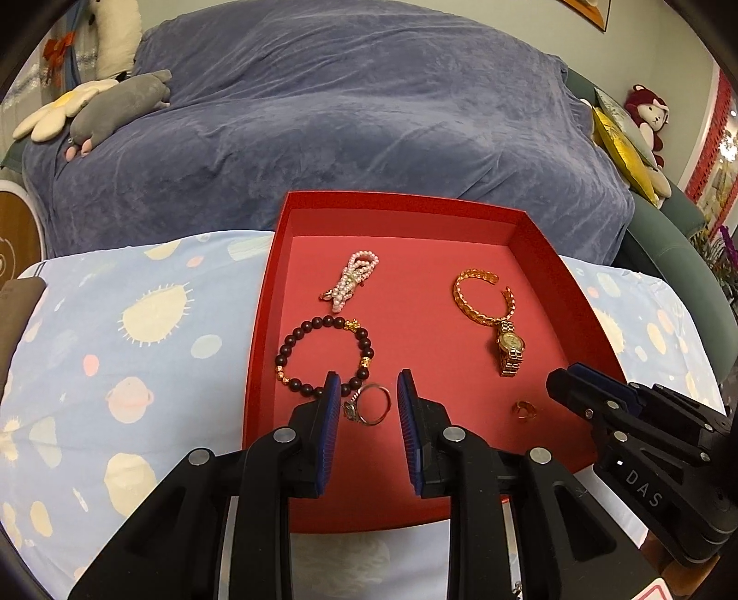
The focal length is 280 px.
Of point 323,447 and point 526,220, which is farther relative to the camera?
point 526,220

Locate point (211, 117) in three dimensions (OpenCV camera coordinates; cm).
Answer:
(-42.2, -50.9, 53.9)

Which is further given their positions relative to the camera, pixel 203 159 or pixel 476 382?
pixel 203 159

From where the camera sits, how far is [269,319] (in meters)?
0.17

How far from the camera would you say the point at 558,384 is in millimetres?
129

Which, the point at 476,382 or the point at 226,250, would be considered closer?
the point at 476,382

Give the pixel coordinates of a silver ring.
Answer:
[371, 406]

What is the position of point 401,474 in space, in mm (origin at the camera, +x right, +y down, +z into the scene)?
(18, 93, 142)

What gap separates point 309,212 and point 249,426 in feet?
0.62

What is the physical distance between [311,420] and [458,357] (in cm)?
13.9

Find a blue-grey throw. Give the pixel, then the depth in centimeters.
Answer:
(346, 116), 55.6 centimeters

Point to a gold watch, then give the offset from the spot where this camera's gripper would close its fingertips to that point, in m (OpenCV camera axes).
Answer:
(510, 346), offset (0.101, -0.009, 0.057)

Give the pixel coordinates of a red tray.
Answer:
(286, 222)

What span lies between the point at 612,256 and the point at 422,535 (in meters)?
1.16

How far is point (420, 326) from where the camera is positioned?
0.691 feet

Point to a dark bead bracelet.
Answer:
[323, 358]

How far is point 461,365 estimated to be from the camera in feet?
0.64

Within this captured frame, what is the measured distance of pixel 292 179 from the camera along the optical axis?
0.58 m

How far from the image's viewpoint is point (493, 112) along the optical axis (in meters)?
0.76

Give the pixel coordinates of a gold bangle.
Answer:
(482, 298)

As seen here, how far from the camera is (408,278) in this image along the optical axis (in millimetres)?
239

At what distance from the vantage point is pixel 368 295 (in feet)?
0.73

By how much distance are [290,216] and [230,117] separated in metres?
0.59
